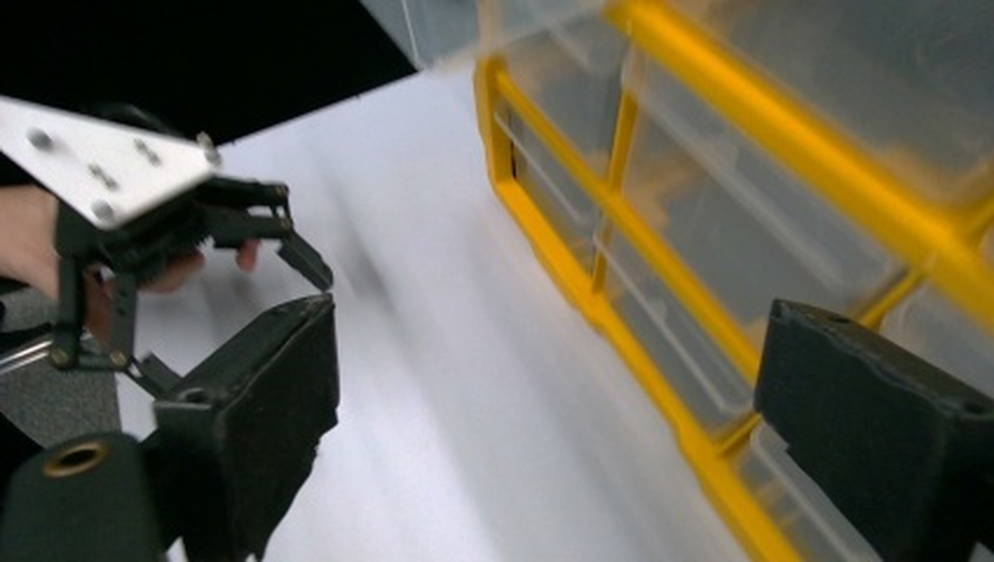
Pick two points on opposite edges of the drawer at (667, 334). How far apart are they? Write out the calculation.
Real span ≈ 11.0 cm
Endpoints: (607, 263), (738, 419)
Span in the image = √((738 - 607)² + (419 - 263)²) = 204 px
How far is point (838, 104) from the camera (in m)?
0.14
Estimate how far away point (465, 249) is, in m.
0.40
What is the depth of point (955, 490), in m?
0.06
